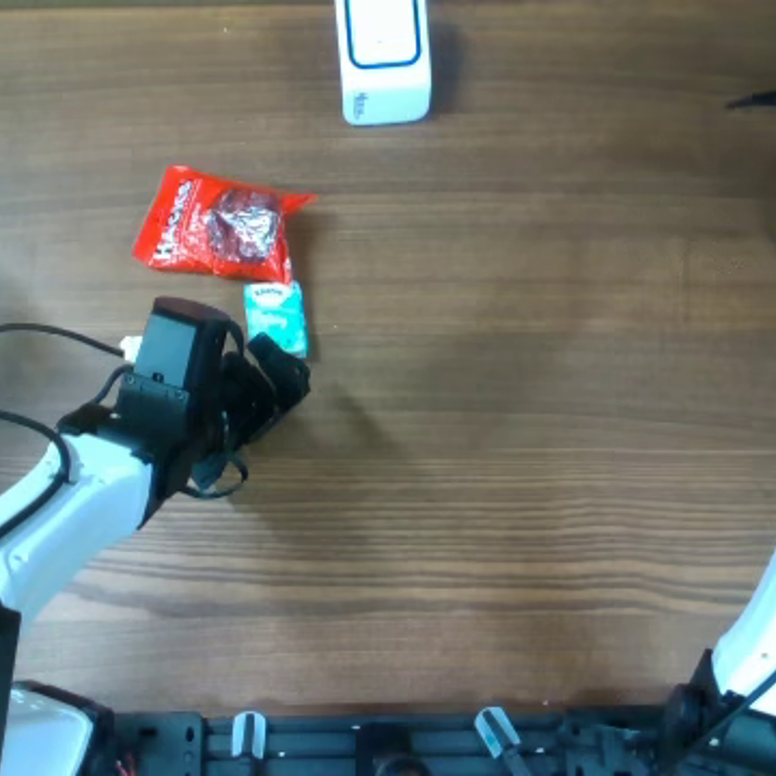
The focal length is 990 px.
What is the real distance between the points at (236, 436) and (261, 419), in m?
0.025
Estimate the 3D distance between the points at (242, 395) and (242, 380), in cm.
1.2
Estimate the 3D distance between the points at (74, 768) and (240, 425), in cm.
27.7
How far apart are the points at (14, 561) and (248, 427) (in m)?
0.325
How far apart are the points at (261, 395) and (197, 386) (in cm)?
9.5
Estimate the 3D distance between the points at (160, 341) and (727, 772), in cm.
52.4
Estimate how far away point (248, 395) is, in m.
0.795
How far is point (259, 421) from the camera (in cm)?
79.4
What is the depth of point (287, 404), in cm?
80.5
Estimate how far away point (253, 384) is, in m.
0.792
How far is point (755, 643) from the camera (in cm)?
66.2
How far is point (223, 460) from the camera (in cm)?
81.0
